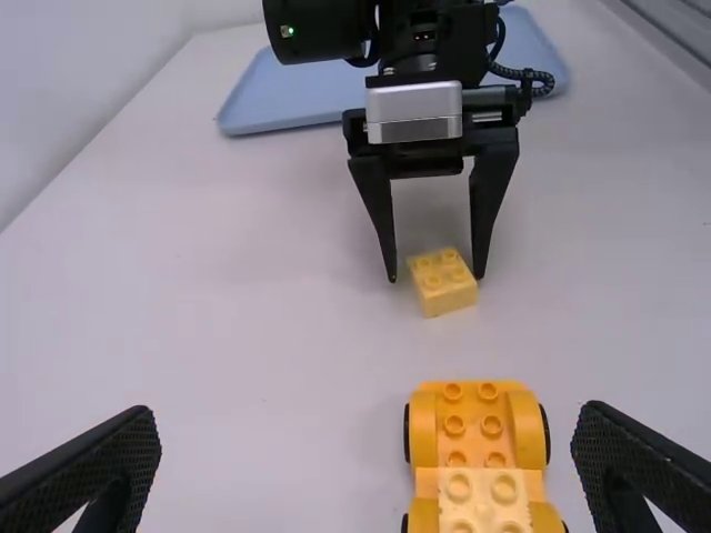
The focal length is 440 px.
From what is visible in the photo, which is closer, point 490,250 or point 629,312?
point 629,312

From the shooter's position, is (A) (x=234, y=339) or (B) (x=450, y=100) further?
(A) (x=234, y=339)

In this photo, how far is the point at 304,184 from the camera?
0.388 metres

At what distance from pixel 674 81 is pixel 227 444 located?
1.644 ft

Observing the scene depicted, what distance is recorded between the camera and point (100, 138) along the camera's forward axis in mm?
534

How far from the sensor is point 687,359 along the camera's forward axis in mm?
219

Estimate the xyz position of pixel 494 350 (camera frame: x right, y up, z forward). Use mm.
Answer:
(72, -44, 240)

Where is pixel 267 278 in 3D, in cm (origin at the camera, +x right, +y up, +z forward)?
(-7.0, -0.5, 31.0)

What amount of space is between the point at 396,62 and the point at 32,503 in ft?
0.800

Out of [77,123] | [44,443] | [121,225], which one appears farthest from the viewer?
[77,123]

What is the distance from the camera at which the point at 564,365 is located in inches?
8.94

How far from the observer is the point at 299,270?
0.310 m

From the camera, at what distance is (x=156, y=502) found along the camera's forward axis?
8.23 inches

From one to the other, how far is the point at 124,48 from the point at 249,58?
0.179 m

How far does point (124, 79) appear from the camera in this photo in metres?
0.629

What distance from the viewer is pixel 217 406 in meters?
0.241

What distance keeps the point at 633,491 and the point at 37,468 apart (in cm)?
10.1

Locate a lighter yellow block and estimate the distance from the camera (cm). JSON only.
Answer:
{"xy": [483, 501], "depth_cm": 15.4}
